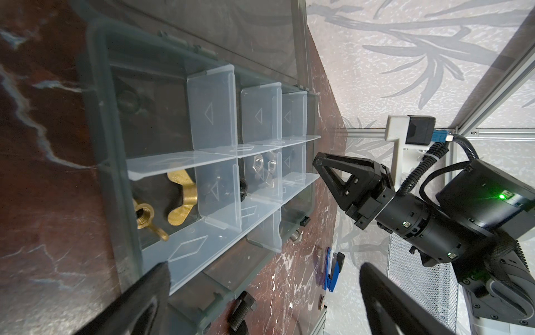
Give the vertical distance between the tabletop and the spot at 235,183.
It's 55 mm up.
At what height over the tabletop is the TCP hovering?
The drop is 112 mm.
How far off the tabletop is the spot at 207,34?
It's 0 mm up.
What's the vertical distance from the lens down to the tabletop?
The camera is at 158 mm.
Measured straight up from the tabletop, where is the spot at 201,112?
It's 21 mm up.
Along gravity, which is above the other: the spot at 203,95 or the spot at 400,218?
The spot at 400,218 is higher.
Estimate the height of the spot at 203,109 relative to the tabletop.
Its height is 24 mm.
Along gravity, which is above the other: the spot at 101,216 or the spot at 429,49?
It's the spot at 429,49.
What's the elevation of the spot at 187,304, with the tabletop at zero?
Its height is 22 mm.
